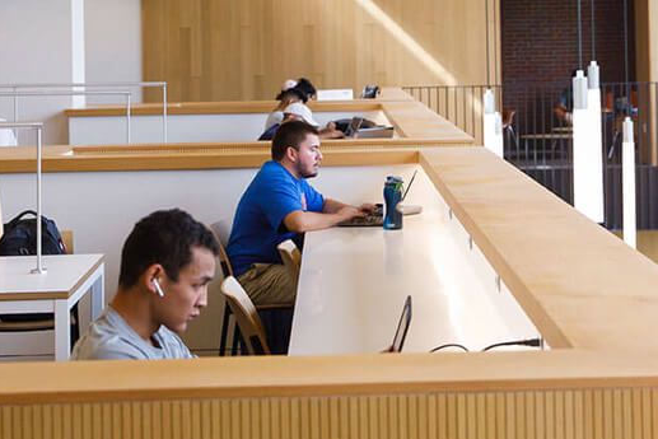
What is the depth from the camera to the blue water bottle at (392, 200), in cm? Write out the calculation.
Edge pixels: (393, 176), (392, 230)
Actual size parallel to the image plane ≈ 20.6 cm
Apparent size = √((393 - 392)² + (230 - 176)²) = 54 px
Focal length ≈ 1190 px
Distance = focal length × actual size / apparent size = 1190 × 20.6 / 54 = 454.0 cm
